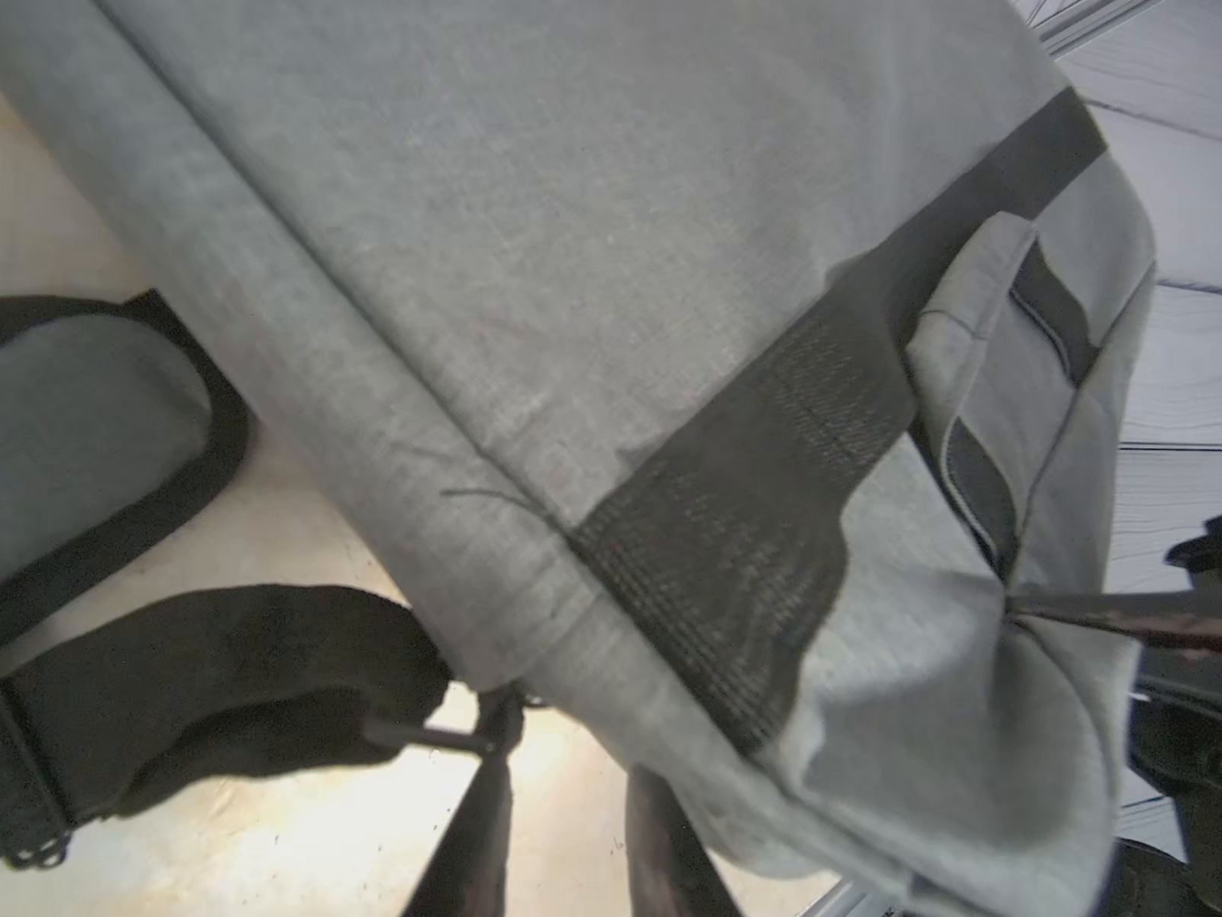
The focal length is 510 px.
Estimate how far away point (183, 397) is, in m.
0.140
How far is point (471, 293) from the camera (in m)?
0.084
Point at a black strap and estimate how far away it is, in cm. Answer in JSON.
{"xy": [96, 730], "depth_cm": 12.1}
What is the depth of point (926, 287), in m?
0.148
